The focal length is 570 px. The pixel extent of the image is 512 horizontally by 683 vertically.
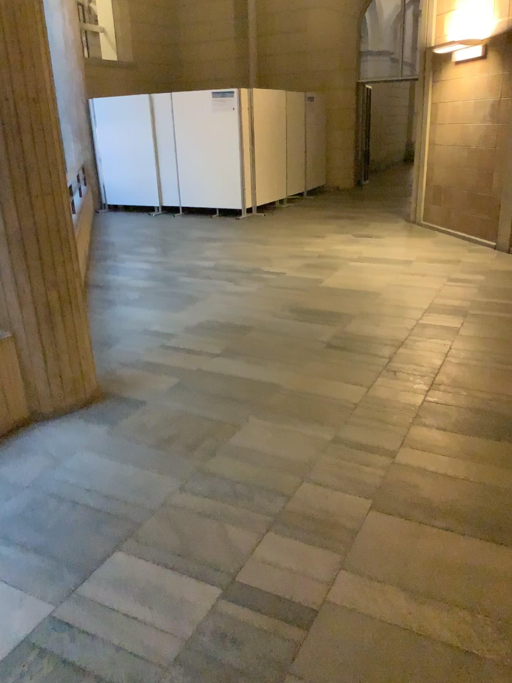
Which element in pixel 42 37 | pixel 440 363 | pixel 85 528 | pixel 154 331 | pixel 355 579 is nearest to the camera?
pixel 355 579

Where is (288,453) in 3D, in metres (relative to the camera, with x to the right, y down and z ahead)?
(0.15, 0.55, 2.60)

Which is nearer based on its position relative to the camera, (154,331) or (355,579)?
(355,579)

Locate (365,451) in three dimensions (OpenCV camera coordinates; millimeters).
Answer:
(506, 536, 2600)

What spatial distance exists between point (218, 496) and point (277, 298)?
8.77ft

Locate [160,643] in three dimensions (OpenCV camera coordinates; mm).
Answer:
(-277, 901, 1655)

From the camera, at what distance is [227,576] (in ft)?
6.22

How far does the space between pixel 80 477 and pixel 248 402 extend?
98 cm

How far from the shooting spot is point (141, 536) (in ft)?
6.88

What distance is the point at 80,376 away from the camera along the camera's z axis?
3.07 meters

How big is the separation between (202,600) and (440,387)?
1.92 metres

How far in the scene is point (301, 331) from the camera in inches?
162

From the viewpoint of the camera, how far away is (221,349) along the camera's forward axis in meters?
3.81

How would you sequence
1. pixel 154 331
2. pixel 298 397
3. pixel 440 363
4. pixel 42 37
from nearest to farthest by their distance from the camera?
pixel 42 37, pixel 298 397, pixel 440 363, pixel 154 331

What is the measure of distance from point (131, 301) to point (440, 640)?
3.72m

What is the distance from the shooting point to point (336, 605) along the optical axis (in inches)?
69.5

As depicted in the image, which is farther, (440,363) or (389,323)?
(389,323)

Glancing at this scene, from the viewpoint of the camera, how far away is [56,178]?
8.91ft

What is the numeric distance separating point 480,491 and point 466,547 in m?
0.36

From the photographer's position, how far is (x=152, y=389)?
3.26 metres

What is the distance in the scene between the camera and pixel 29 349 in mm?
2871

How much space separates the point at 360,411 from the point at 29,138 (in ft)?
6.82

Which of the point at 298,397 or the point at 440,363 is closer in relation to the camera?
the point at 298,397
